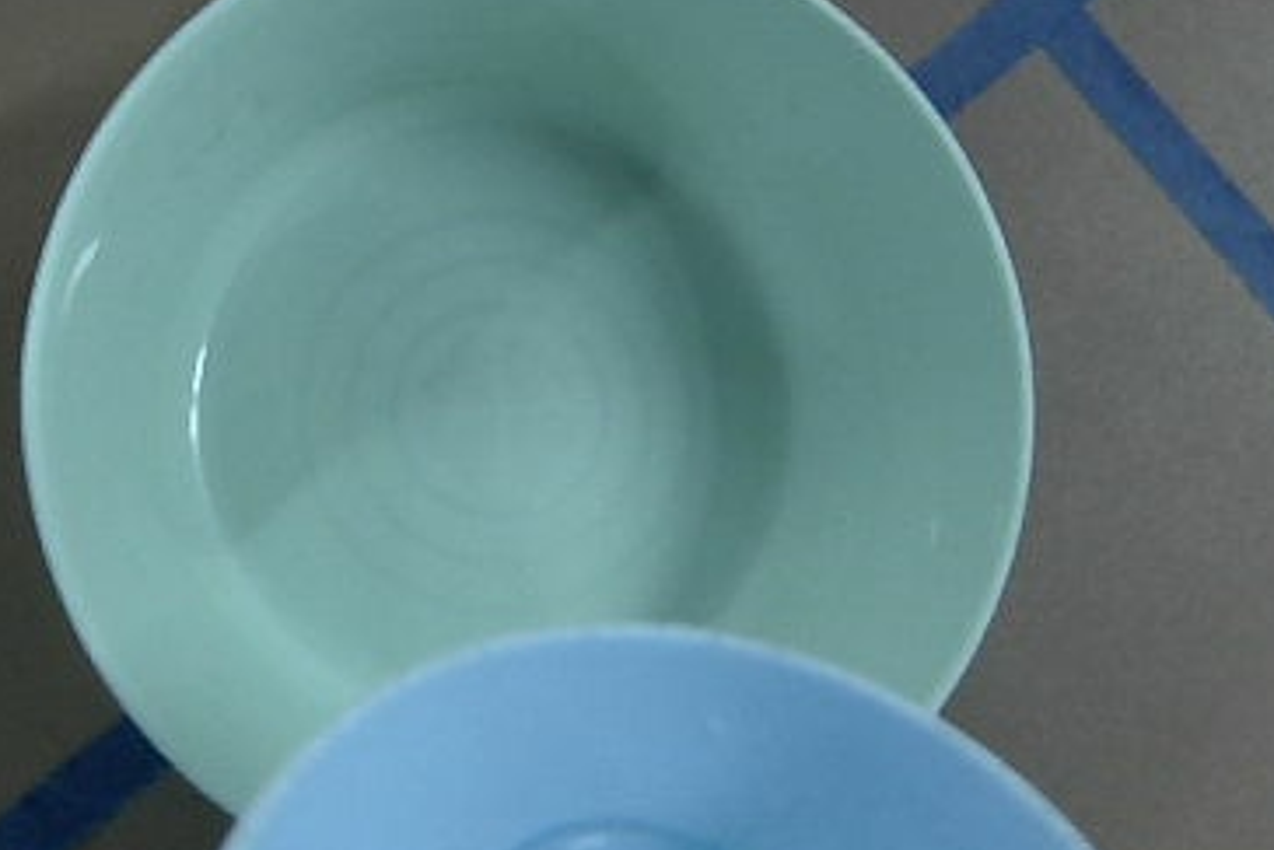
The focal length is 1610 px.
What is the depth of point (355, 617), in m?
0.221
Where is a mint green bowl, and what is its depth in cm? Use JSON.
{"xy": [519, 271], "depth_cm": 23.1}
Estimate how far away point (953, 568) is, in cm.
19.7
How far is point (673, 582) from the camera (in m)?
0.225
